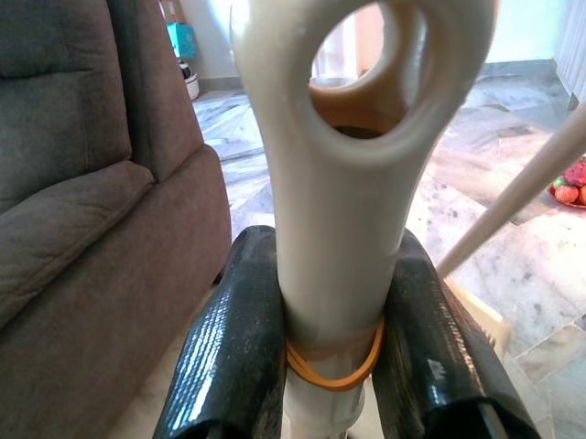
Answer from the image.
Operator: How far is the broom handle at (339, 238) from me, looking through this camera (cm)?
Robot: About 5.7 cm.
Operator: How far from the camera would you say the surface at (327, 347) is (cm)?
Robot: About 6.9 cm.
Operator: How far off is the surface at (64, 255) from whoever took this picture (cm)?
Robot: About 60.6 cm.
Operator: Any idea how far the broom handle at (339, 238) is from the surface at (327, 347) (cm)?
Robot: About 2.4 cm.
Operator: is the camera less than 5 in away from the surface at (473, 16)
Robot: Yes.
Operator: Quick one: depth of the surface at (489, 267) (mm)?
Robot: About 1065 mm.
